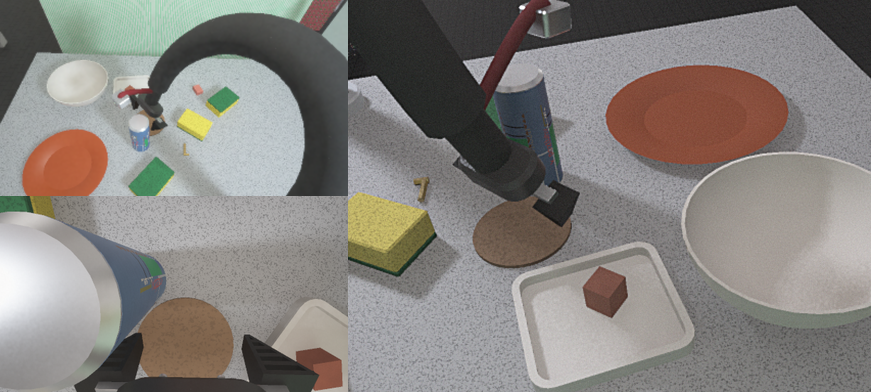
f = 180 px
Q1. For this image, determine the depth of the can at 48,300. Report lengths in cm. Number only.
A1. 5.1

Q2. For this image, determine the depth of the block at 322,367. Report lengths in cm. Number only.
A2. 15.4

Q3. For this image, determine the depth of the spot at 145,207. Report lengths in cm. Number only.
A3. 17.5

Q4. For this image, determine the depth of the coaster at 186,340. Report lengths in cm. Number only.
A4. 18.6

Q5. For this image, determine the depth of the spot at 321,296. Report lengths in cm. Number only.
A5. 17.4

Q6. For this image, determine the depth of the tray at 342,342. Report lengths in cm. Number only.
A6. 17.6

